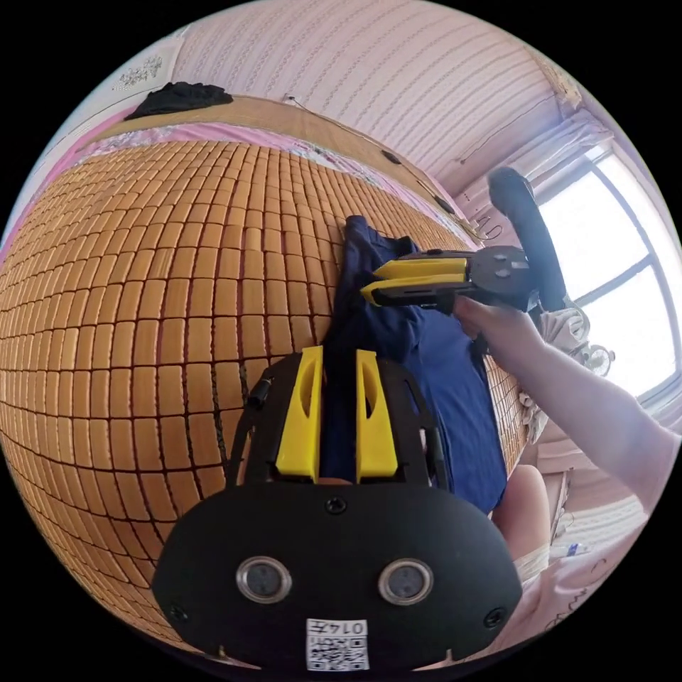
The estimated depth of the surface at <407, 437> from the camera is 7.0 centimetres.
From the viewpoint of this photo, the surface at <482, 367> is 36.0 centimetres away.
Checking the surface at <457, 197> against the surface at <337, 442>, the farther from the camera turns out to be the surface at <457, 197>.
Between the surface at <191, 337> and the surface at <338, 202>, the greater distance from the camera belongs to the surface at <338, 202>.
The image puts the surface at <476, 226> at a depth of 78.0 centimetres.
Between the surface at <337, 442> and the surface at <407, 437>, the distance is 10.8 centimetres.
